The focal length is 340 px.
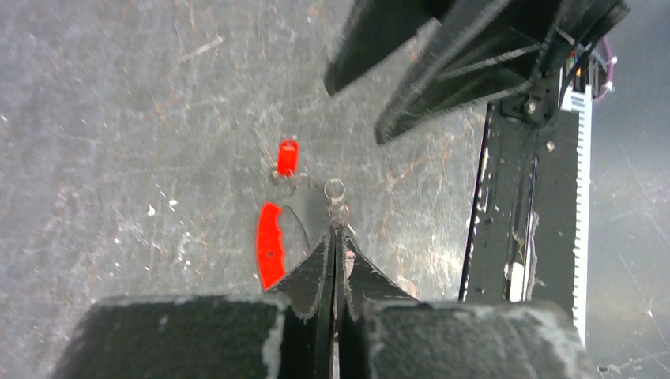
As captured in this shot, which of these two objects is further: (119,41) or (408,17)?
(119,41)

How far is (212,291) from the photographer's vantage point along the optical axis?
35.3cm

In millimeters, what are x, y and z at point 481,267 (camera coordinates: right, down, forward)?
(153, 83, 369)

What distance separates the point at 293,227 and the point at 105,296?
20.4 centimetres

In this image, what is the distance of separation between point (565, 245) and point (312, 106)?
336mm

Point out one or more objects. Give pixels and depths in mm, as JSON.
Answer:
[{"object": "red-headed key", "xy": [287, 156], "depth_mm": 406}, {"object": "black base rail", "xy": [513, 221], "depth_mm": 387}]

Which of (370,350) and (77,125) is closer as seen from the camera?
(370,350)

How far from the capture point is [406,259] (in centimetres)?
37.0

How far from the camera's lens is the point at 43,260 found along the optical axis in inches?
14.13

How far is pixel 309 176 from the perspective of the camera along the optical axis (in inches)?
15.76

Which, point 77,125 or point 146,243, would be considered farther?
point 77,125

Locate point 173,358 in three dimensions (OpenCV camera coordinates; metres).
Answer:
(-0.015, 0.015, 0.030)

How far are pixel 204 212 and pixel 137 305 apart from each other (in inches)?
14.68

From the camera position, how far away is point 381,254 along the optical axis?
371 millimetres

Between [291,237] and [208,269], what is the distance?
0.09 metres

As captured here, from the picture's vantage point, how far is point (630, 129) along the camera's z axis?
0.43 m

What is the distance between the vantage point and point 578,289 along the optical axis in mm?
361

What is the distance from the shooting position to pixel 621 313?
353 mm
